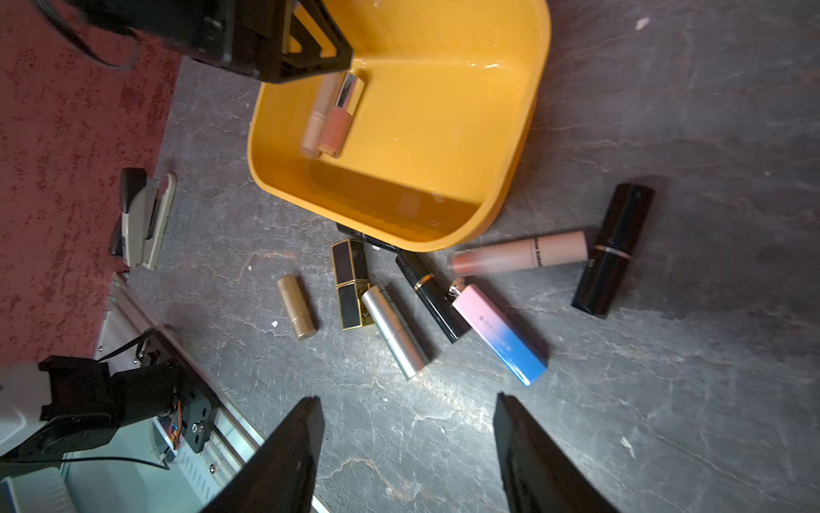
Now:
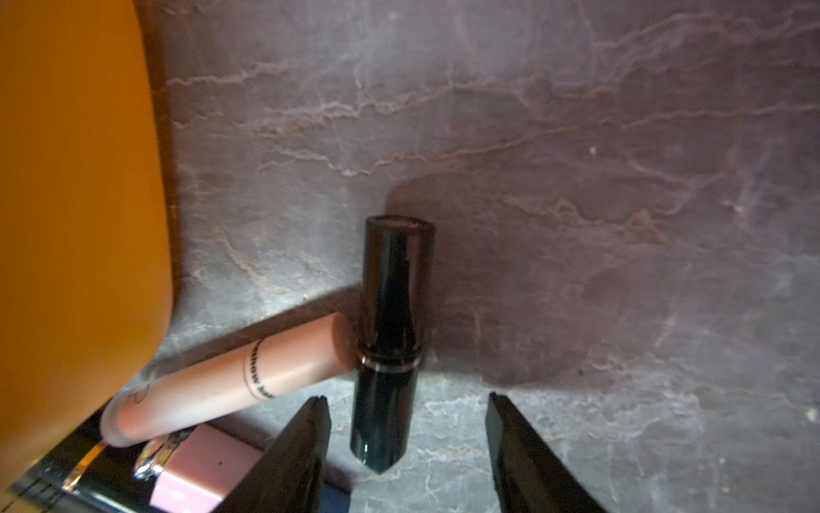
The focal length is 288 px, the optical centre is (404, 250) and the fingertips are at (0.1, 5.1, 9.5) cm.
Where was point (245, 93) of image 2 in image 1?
[563, 134]
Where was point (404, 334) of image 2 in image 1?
[630, 236]
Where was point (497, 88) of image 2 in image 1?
[702, 140]
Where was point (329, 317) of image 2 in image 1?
[581, 231]
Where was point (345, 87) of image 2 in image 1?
[614, 135]
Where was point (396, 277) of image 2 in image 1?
[633, 204]
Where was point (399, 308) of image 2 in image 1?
[631, 221]
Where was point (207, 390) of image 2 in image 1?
[506, 252]
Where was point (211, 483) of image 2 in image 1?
[485, 303]
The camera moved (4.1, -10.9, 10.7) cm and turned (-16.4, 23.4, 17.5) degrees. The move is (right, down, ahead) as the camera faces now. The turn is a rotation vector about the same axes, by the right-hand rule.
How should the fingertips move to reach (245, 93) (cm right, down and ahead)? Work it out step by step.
In image 1: (563, 134)
Lens distortion: small
Corrected for the turn = (563, 134) rotated by (16.4, -23.4, -17.5) degrees = (392, 13)
Disparity in x = 392 - 245 = 147 px
Pixels from centre = 392 - 404 = -12 px
Depth = (focal length × move right - pixels from centre × move ahead) / disparity = (288 × 4.1 - (-12) × 10.7) / 147 = (1180.8 - (-128.4)) / 147 = 1309.2 / 147 = 8.9 cm
Right of the camera ≈ -4.9 cm
Down from the camera ≈ -4.5 cm
From the fingertips = (right, down, depth) - fingertips = (-4.9, -4.5, 8.9) - (0.1, 5.1, 9.5) = (-5.0, -9.6, -0.6) cm
Between the fingers? no
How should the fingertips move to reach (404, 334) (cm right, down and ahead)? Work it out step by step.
In image 1: (630, 236)
Lens distortion: small
Corrected for the turn = (630, 236) rotated by (16.4, -23.4, -17.5) degrees = (467, 116)
Disparity in y = 116 - 334 = -218 px
Pixels from centre = 116 - 250 = -134 px
Depth = (focal length × move down - pixels from centre × move ahead) / disparity = (288 × (-10.9) - (-134) × 10.7) / (-218) = (-3139.2 - (-1433.8)) / (-218) = -1705.4 / (-218) = 7.8 cm
Right of the camera ≈ 0.0 cm
Down from the camera ≈ 2.1 cm
From the fingertips = (right, down, depth) - fingertips = (0.0, 2.1, 7.8) - (0.1, 5.1, 9.5) = (-0.1, -3.0, -1.7) cm
Between the fingers? no
